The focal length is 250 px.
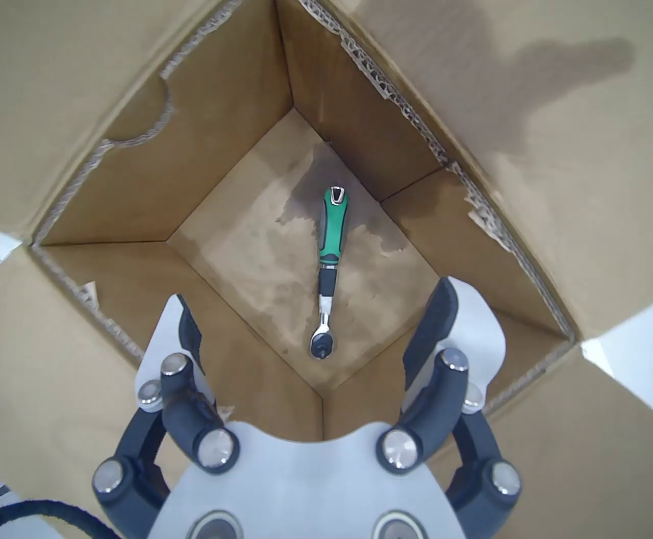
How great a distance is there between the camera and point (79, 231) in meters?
0.176

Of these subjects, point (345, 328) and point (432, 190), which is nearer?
point (432, 190)

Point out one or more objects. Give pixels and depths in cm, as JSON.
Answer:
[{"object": "ratchet wrench", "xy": [326, 266], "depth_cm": 28.3}]

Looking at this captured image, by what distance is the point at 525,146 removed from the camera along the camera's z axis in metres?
0.120

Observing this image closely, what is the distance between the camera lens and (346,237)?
294 millimetres

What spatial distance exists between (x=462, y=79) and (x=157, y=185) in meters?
0.228

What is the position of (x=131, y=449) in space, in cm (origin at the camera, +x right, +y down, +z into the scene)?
(-5.6, 5.4, 7.1)

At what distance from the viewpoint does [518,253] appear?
14.2cm

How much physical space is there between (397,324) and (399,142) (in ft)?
0.733

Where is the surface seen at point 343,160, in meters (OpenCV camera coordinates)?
(0.029, -0.121, 0.270)

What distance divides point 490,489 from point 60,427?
23.5 centimetres

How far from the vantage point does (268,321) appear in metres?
0.313

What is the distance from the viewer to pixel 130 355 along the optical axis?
0.164m

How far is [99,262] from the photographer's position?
0.637 ft

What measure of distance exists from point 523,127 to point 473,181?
1.37 inches

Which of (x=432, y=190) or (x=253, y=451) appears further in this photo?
(x=432, y=190)

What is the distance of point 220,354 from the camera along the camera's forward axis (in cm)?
23.1

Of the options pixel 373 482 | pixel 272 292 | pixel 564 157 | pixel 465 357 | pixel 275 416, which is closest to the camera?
pixel 373 482
